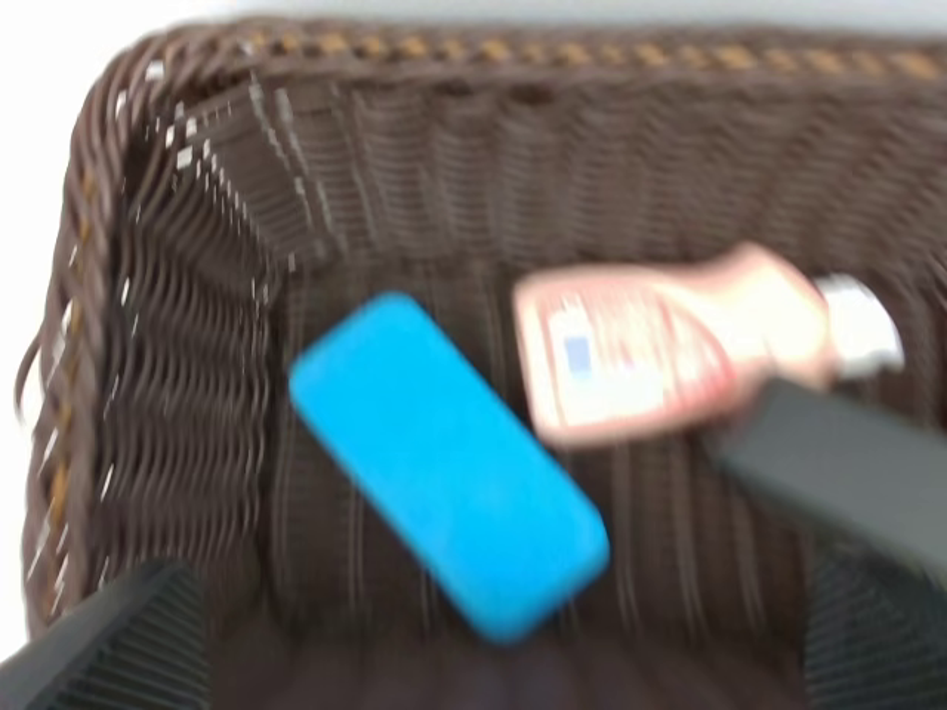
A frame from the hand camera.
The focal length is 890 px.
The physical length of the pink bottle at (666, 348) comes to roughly 11.4 cm.
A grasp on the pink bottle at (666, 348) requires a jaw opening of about 4.9 cm.
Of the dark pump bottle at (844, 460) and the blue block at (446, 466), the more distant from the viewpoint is the blue block.
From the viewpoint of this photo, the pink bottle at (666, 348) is 27.2 cm away.
